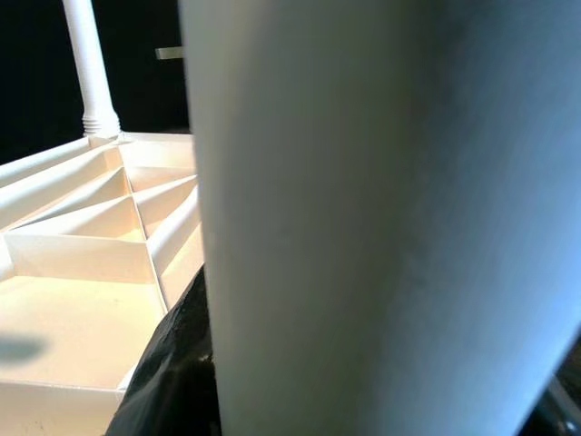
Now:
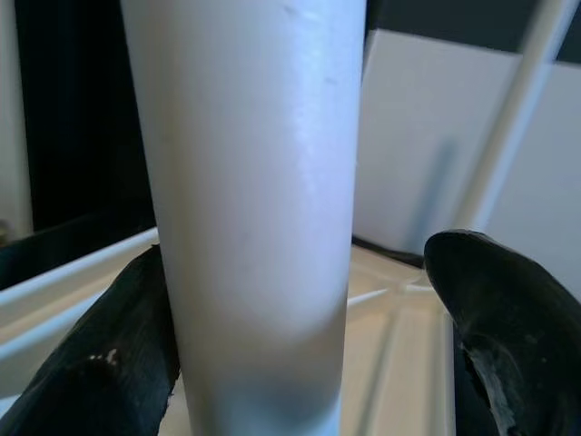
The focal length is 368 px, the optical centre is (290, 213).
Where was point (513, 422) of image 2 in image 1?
on the gripper
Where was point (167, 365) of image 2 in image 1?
on the gripper
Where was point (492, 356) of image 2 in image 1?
on the gripper
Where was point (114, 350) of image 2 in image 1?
on the gripper
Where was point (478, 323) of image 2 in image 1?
on the gripper
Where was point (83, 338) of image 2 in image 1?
on the gripper
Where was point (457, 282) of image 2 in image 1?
on the gripper
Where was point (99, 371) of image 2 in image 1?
on the gripper
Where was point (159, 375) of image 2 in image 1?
on the gripper
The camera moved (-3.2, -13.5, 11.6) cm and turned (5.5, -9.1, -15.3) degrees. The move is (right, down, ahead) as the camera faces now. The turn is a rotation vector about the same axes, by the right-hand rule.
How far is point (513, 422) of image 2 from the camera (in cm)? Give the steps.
Match in image 1: it moves with the camera, so can't triangulate
Estimated depth ≈ 6.3 cm
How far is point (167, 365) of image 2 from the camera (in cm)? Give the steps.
Match in image 1: it moves with the camera, so can't triangulate
Estimated depth ≈ 7.2 cm
